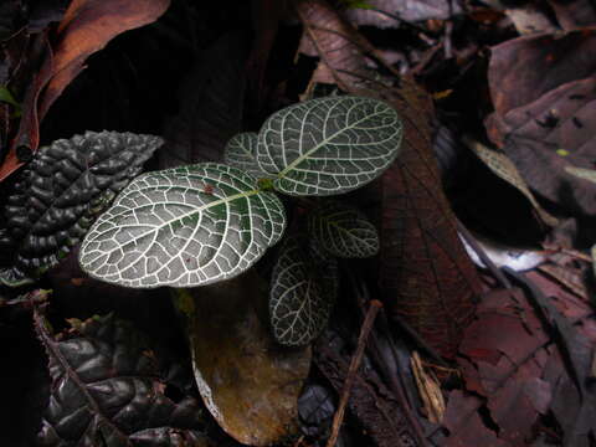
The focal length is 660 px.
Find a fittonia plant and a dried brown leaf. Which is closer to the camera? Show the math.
Fittonia plant: at (251, 210), depth ≈ 21.8 cm
Dried brown leaf: at (510, 176), depth ≈ 30.7 cm
Compare the depths: 21.8 < 30.7
Closer to the camera: fittonia plant
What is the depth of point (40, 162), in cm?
22.9
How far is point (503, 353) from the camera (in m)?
0.277
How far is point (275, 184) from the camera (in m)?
0.230
